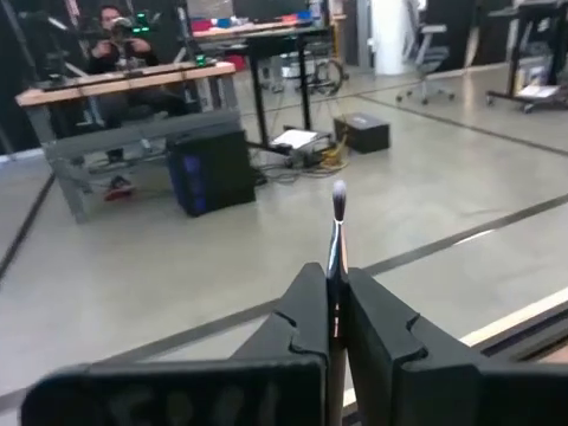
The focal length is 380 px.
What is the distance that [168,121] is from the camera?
2.389 m

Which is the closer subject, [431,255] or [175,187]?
[431,255]

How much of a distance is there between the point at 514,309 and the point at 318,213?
1.154 m

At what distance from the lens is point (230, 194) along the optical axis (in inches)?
96.24

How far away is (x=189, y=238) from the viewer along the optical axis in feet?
7.170

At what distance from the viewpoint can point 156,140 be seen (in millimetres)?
2417

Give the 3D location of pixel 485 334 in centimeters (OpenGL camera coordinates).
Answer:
(14.7, -8.9, -27.0)

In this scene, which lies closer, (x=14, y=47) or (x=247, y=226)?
(x=247, y=226)

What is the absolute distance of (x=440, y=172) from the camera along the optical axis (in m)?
2.576

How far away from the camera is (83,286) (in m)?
1.905

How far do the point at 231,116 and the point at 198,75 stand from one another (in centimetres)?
31.1

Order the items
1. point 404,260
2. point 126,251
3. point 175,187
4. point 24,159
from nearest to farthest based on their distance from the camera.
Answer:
point 404,260
point 126,251
point 175,187
point 24,159

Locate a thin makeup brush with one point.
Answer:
(336,238)

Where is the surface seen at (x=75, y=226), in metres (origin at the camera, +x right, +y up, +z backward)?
(-1.341, -0.088, -2.523)

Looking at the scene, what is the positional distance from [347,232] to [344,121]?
148.7 cm

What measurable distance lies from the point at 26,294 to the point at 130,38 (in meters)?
1.770

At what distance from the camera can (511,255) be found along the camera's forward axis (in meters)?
1.690

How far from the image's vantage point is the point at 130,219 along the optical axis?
2.505 m
